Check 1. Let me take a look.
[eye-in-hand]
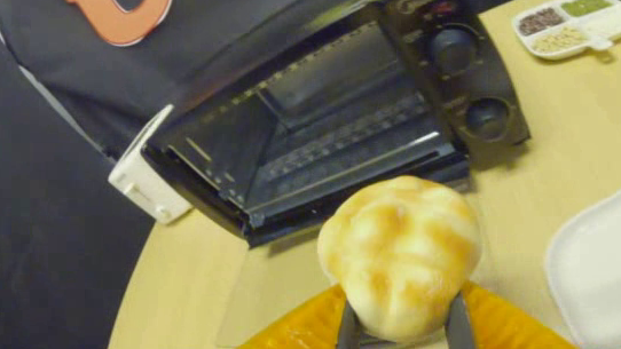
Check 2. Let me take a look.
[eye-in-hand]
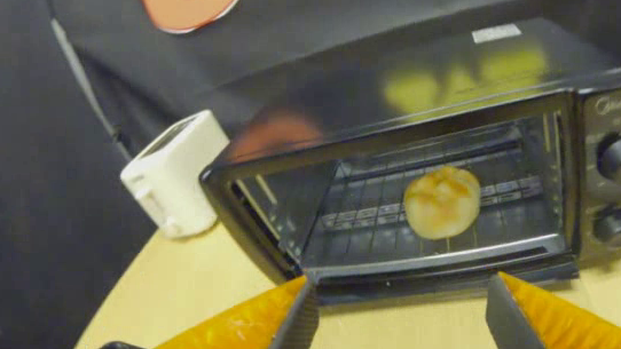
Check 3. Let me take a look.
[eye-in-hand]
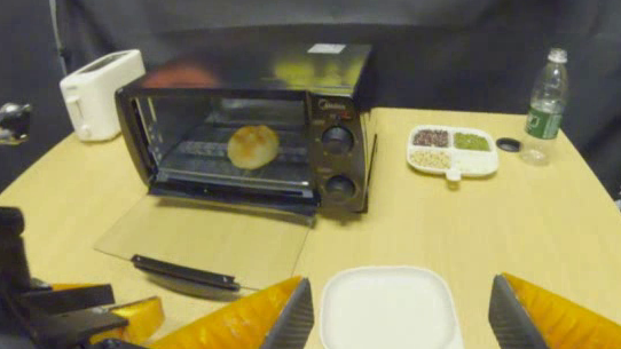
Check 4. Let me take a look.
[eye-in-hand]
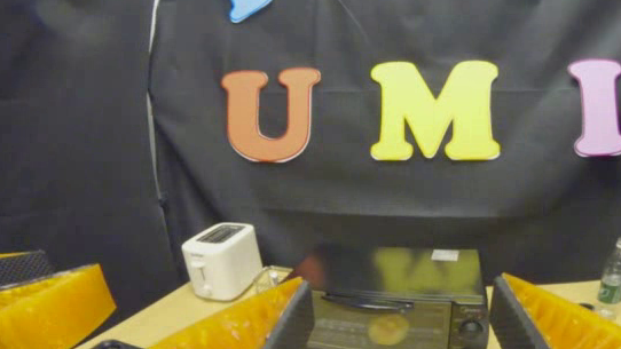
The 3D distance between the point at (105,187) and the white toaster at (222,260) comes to 48.2 centimetres.
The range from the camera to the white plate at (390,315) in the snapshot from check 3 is 35.4 centimetres.
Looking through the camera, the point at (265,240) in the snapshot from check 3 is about 47.0 centimetres away.
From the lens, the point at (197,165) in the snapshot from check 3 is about 55.7 centimetres away.
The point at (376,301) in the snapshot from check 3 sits 37.3 centimetres from the camera.
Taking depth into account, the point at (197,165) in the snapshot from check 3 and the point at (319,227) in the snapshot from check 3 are 22.1 centimetres apart.
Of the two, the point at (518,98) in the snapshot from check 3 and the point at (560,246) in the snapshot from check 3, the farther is the point at (518,98) in the snapshot from check 3.
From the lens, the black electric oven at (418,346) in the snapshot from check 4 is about 52.4 centimetres away.
